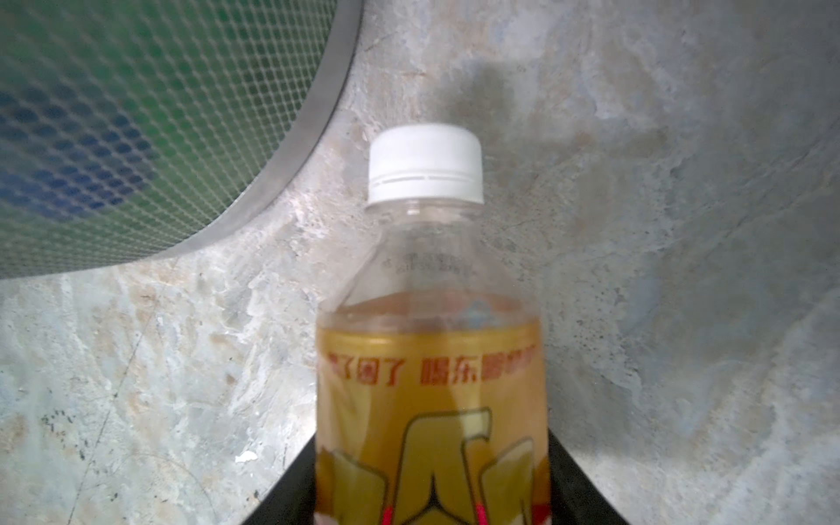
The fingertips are 2.0 centimeters off the floor.
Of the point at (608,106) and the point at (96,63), the point at (96,63) is higher.
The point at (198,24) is 5.5 centimeters above the floor.
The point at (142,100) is 5.7 centimeters above the floor.
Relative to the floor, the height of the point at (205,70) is 4.9 centimeters.
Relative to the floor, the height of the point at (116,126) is 5.9 centimeters.
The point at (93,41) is 6.8 centimeters above the floor.
